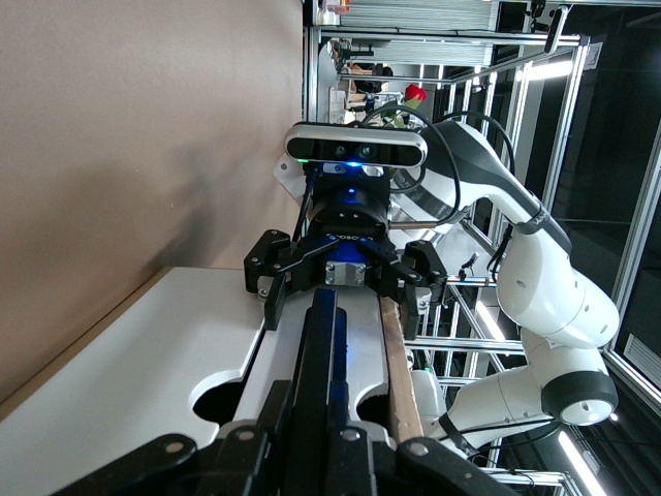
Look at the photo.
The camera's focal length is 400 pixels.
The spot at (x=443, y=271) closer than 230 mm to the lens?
No
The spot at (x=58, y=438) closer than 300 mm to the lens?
Yes
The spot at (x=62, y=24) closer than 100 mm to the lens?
No
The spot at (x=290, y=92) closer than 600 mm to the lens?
No
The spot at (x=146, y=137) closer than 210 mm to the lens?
No
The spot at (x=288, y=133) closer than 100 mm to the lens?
No
